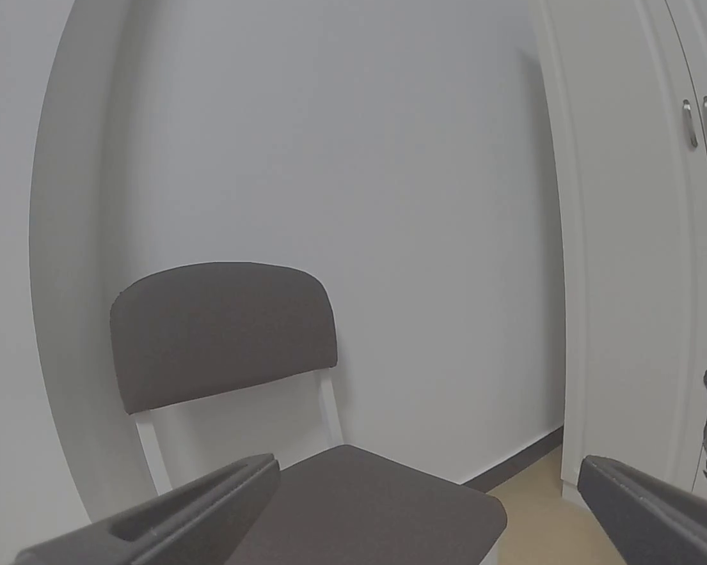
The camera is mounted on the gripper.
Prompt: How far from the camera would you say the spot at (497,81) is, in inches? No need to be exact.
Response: 38 inches

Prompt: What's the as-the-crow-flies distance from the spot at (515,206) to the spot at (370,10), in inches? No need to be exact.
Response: 29 inches

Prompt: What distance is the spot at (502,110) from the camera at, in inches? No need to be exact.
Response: 38 inches

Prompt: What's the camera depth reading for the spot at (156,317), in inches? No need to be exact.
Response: 18 inches

